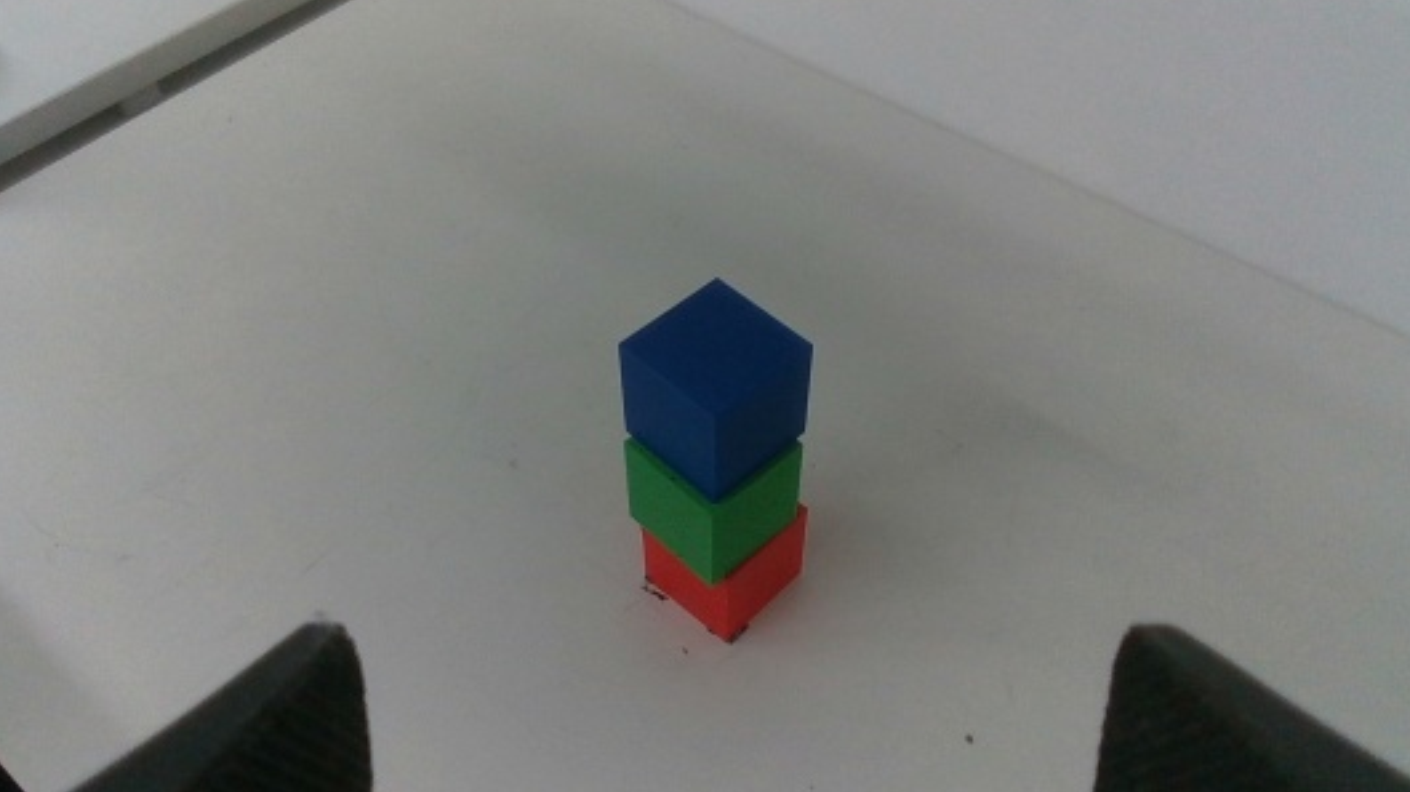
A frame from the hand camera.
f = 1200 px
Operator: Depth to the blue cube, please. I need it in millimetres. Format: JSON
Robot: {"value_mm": 394}
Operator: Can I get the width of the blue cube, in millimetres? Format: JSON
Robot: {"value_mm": 65}
